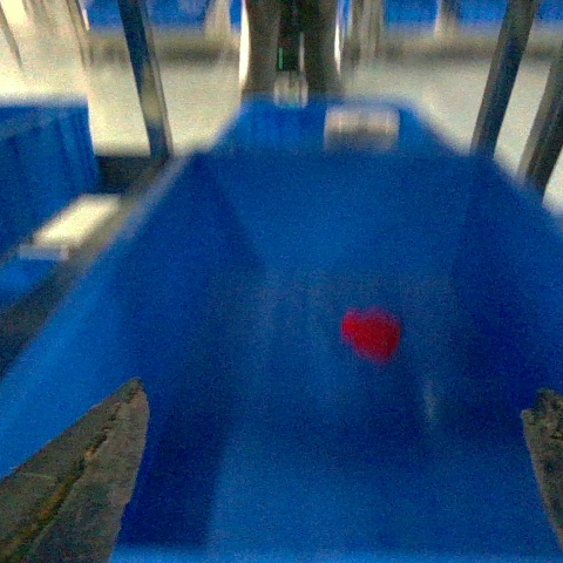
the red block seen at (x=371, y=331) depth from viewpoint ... 48.4cm
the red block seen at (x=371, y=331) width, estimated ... 6.4cm
